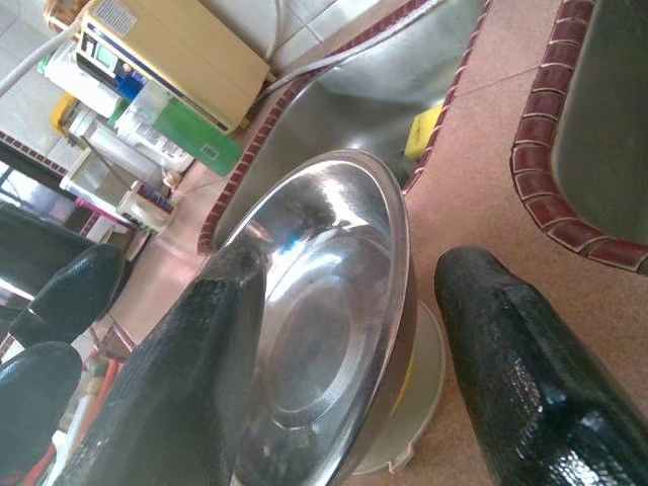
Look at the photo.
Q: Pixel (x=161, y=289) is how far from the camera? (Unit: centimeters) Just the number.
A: 60.6
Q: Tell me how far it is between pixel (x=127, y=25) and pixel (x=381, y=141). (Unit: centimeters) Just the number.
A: 42.0
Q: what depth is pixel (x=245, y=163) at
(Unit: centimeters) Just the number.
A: 64.0
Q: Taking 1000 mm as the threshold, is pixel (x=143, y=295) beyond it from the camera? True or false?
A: False.
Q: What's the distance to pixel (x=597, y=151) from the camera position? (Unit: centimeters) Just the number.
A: 22.8
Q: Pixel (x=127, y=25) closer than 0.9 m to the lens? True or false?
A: True.
